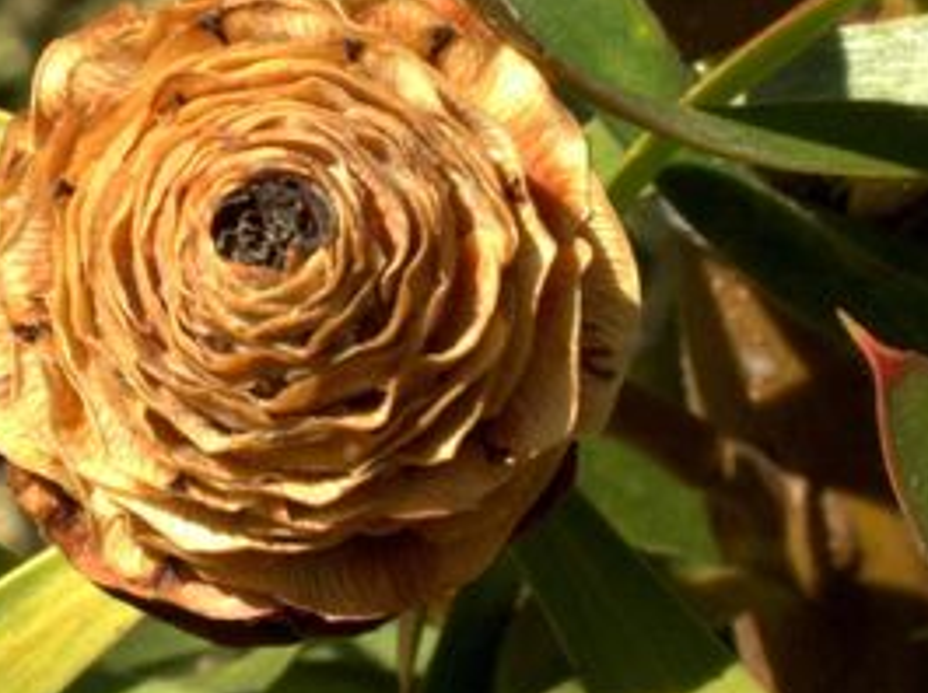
would the brown seed cone at column 288, row 299 be more than 7 cm across
Return JSON. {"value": false}
